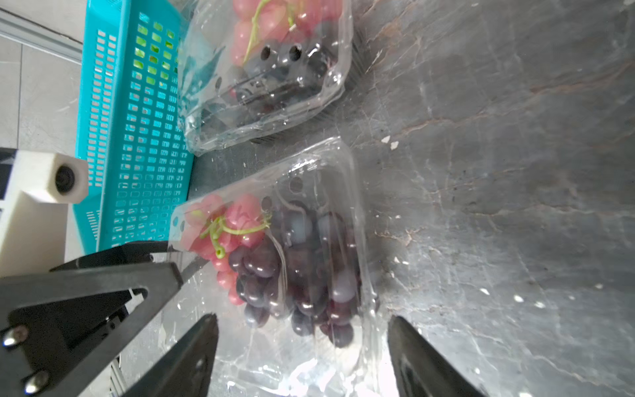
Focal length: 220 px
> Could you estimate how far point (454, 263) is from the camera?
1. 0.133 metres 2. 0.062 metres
1
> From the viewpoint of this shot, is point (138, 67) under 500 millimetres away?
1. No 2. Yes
2
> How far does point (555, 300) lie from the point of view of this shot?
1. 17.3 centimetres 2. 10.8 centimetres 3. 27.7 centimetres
2
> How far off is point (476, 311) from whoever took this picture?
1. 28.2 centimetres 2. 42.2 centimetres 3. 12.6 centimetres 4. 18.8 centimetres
3
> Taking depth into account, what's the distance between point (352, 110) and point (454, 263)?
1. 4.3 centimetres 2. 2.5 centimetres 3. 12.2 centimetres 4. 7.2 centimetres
3
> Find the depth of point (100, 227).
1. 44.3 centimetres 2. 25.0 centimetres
2
